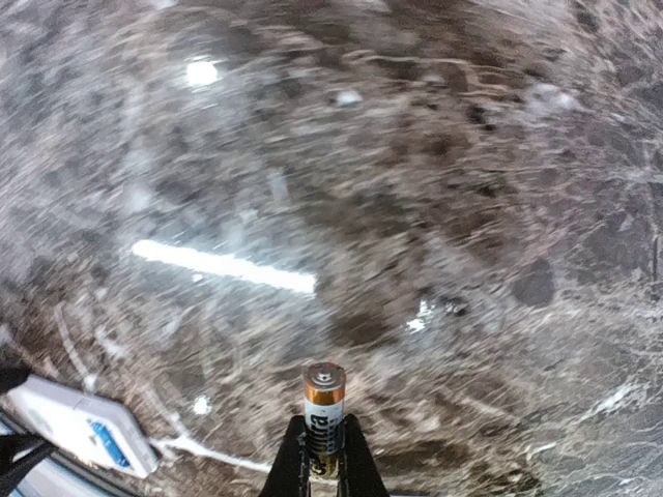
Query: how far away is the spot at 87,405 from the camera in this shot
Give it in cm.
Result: 16.0
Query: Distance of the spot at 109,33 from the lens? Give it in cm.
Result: 9.0
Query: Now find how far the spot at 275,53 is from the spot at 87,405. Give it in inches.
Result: 7.9
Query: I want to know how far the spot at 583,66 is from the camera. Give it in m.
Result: 0.070
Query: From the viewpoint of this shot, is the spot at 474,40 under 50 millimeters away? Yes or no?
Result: No
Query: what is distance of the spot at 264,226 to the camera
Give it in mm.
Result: 106
